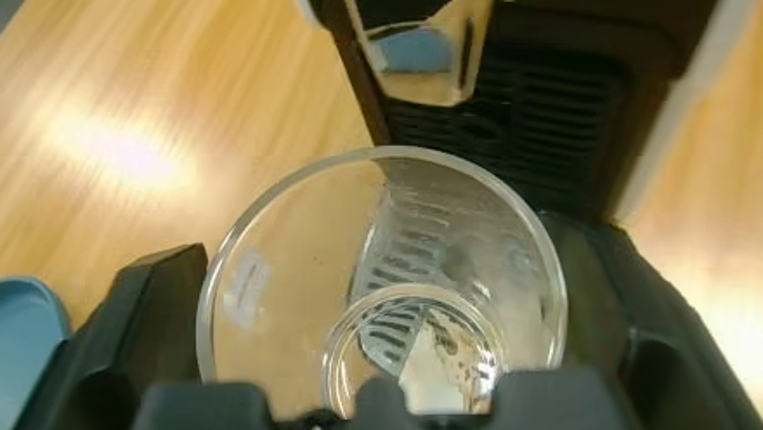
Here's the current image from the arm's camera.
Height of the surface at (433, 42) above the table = 5.9 in
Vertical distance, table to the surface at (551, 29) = 4.9 in
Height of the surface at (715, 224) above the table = 0.0 in
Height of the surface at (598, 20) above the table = 5.0 in
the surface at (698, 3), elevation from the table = 5.3 in
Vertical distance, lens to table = 8.5 in
